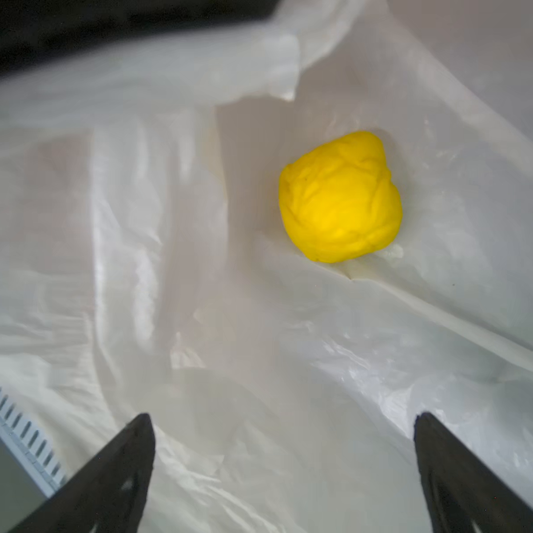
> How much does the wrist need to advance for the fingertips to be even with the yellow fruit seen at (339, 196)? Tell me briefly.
Looks like 8.6 cm.
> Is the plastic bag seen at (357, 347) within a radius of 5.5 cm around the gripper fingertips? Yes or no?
No
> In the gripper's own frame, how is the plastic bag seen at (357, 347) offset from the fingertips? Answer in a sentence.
It's 4.7 cm to the right, 5.2 cm down and 9.6 cm forward.
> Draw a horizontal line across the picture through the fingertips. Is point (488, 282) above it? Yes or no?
Yes.
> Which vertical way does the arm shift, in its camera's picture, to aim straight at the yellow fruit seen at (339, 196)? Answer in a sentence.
Move the hand up.
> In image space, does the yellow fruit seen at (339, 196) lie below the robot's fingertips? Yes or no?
No.
